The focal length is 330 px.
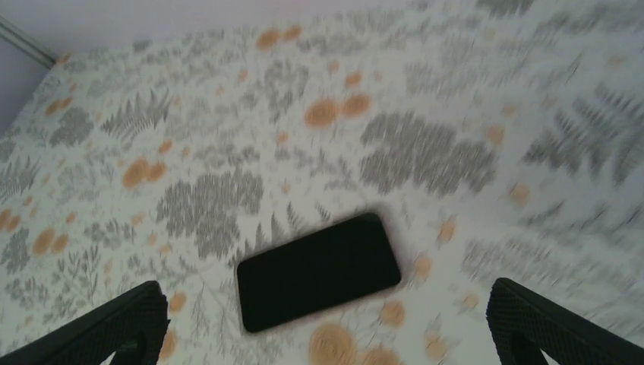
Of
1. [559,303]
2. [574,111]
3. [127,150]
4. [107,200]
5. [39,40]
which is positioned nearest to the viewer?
[559,303]

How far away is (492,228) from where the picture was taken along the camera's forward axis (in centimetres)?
25.1

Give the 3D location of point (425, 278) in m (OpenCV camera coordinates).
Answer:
(0.080, 0.073, 0.254)

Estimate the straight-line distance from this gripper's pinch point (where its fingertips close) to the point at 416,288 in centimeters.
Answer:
17.9

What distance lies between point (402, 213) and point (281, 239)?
0.118m

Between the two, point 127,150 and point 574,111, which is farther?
point 127,150

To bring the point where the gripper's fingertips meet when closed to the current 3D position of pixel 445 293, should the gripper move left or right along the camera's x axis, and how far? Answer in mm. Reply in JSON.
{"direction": "right", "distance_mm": 90}

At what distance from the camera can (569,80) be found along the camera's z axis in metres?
0.278

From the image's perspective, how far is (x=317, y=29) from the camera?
43.6 cm

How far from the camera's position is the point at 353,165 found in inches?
12.75

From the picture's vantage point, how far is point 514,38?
0.316m

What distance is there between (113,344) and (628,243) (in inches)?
11.38

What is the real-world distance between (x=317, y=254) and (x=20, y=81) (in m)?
0.868

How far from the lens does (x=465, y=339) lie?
22.7cm

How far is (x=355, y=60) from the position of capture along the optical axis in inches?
15.13

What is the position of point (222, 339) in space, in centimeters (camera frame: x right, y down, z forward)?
(-9.2, 14.1, 29.7)

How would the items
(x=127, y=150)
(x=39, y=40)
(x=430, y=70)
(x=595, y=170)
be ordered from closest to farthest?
(x=595, y=170)
(x=430, y=70)
(x=127, y=150)
(x=39, y=40)

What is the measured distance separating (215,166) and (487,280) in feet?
1.021

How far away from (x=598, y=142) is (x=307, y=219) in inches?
9.70

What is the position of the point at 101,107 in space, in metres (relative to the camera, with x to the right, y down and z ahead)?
(-0.392, -0.137, 0.570)

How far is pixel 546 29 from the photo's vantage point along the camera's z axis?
0.307 m

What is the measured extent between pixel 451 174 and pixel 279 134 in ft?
0.643

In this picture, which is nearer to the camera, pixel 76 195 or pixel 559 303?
pixel 559 303

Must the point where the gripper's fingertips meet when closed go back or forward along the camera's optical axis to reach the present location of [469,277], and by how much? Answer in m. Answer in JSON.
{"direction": "forward", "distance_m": 0.148}

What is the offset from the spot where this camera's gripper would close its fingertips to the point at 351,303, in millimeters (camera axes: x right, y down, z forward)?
(20, 61, 166)

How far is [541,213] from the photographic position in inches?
9.57

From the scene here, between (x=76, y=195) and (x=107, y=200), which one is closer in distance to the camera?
(x=107, y=200)
